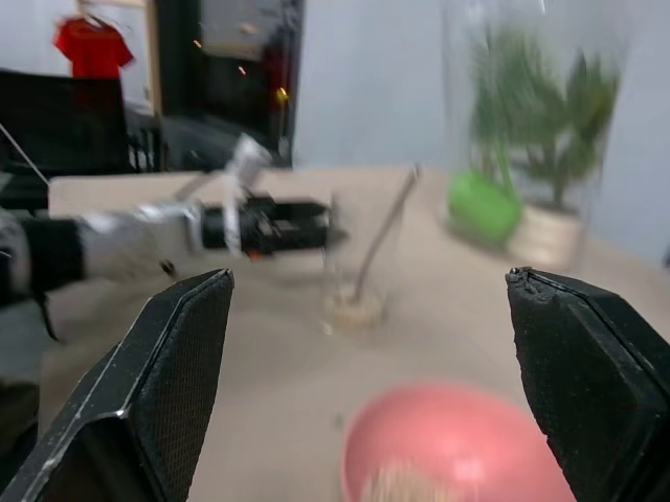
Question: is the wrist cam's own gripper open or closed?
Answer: Open, jaws wide apart

Question: From this vantage point, how far off is the spot at <199, 295>? Reply in plain English.
Answer: From the viewpoint of this photo, the spot at <199, 295> is 8.2 centimeters away.

Question: What's the range from the camera to the bowl at pixel <461, 440>? Reply in plain English.
Answer: The estimated depth of the bowl at pixel <461, 440> from the camera is 25.3 centimeters.

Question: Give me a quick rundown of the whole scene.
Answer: A beige table holds a pink bowl with something pale in it, a clear container with a dark stick, and a leafy plant in a pale pot next to a green object. Another robot arm reaches in from the left, and this camera's black gripper jaws frame the view. A red shirt hangs in the background, and most of the image is blurry.

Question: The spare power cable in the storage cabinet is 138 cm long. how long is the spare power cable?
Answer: 138 cm

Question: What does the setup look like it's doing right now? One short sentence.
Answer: Two robot arms seem to be working over a tabletop, with the far one at a clear container that has a stick in it.

